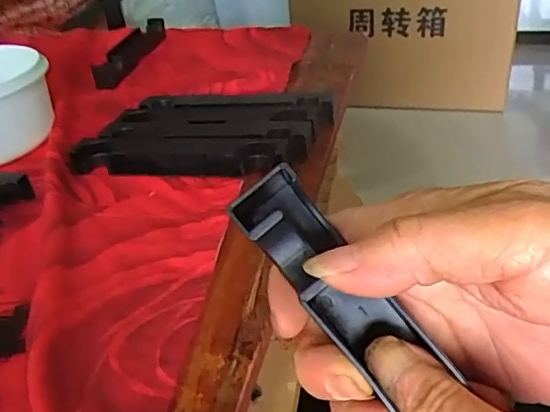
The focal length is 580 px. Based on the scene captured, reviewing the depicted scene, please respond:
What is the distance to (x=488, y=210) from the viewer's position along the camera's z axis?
16.1 centimetres

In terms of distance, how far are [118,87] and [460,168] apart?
1093 millimetres

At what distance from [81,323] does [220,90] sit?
362 mm

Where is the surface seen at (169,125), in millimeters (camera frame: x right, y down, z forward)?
(-98, -75, 538)

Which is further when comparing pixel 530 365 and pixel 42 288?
pixel 42 288

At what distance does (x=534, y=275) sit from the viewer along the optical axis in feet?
0.506

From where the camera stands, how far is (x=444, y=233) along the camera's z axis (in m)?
0.162

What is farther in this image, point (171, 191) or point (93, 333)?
point (171, 191)

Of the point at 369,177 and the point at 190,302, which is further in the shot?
the point at 369,177

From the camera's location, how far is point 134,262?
409mm

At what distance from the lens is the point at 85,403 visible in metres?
0.312

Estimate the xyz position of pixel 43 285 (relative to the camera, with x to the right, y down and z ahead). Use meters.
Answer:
(-0.150, 0.051, 0.373)

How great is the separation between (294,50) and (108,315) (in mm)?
471

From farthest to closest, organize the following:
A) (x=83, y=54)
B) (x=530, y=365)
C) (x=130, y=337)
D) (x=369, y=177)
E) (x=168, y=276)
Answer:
(x=369, y=177) > (x=83, y=54) > (x=168, y=276) > (x=130, y=337) > (x=530, y=365)

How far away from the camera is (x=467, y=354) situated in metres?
0.202

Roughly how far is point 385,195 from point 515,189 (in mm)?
1382

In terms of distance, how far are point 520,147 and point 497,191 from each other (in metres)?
1.512

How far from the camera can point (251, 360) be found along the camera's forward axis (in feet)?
1.077

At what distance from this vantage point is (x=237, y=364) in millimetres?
327

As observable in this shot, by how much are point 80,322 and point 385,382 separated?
241 millimetres

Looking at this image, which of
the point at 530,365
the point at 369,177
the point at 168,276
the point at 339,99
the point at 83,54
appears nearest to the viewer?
the point at 530,365

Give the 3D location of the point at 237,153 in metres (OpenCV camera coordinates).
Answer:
(-0.032, -0.044, 0.489)

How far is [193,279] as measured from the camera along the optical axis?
0.386 meters
